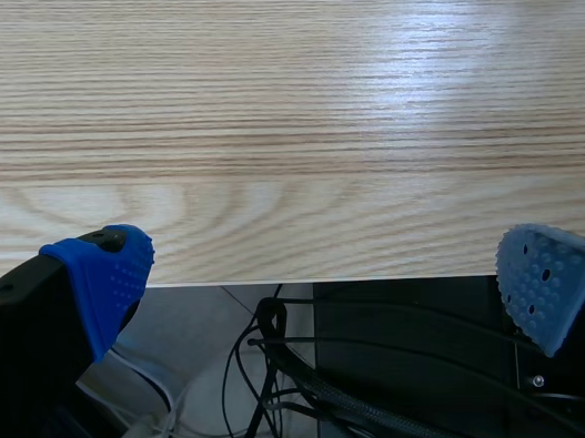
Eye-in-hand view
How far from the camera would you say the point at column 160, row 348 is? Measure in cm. About 84.2 cm.
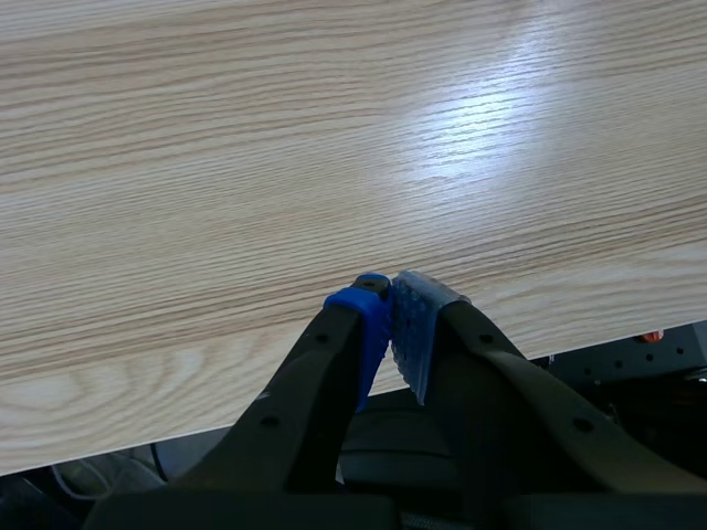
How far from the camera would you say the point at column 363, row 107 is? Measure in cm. About 20.4 cm.
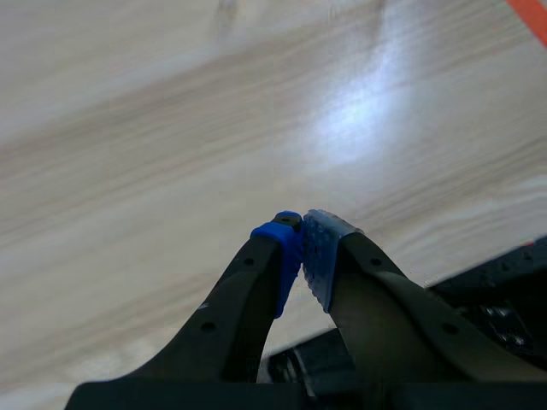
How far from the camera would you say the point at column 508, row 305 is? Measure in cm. About 36.5 cm.
